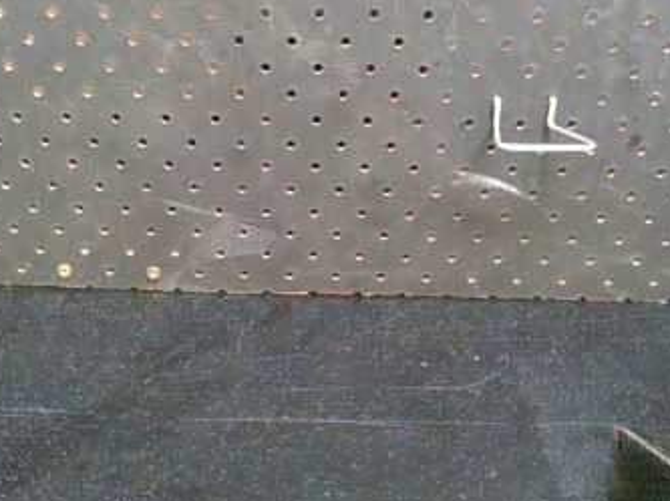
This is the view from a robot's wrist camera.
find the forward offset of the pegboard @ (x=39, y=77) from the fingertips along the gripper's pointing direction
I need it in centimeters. About 25.0 centimeters.
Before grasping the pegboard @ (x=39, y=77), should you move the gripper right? No.
